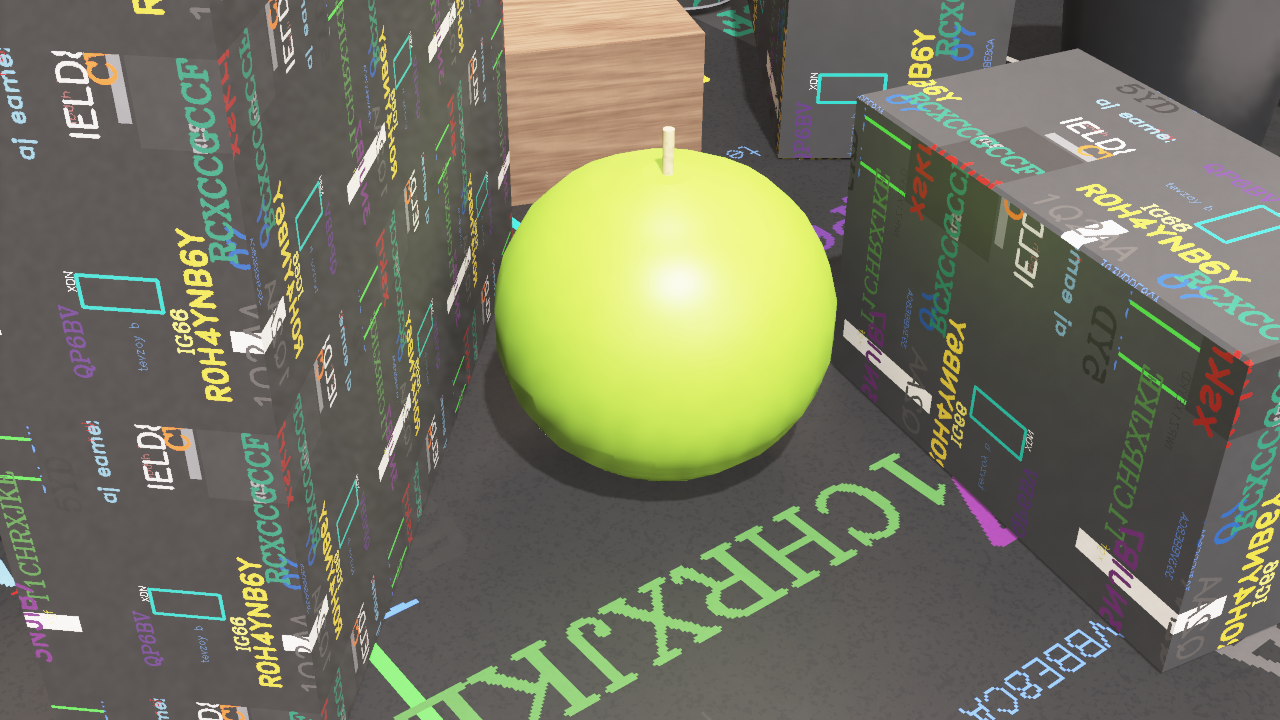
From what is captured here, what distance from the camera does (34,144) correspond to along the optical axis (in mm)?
209

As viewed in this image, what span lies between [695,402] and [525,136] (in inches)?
6.32

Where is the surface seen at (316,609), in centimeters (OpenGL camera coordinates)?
(-5.6, -4.3, -26.1)

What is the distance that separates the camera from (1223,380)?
0.26m

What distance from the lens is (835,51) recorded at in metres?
0.46

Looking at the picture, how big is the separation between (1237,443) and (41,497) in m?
0.20

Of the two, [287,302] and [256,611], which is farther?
[256,611]

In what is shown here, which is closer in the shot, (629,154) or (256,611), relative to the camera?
(256,611)

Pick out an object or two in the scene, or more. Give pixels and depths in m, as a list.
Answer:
- box (1081,331): 0.295 m

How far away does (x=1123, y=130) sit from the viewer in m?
0.33

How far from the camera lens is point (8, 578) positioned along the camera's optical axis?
319 mm

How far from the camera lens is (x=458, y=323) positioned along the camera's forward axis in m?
0.36

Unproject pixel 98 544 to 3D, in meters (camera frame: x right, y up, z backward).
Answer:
(-0.089, -0.030, -0.251)

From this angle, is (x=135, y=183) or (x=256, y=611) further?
(x=256, y=611)

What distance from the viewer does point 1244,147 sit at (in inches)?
12.79

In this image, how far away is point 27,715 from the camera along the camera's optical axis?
0.945 ft

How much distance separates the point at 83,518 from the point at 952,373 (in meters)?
0.19

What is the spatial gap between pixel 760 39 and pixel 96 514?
0.35 meters
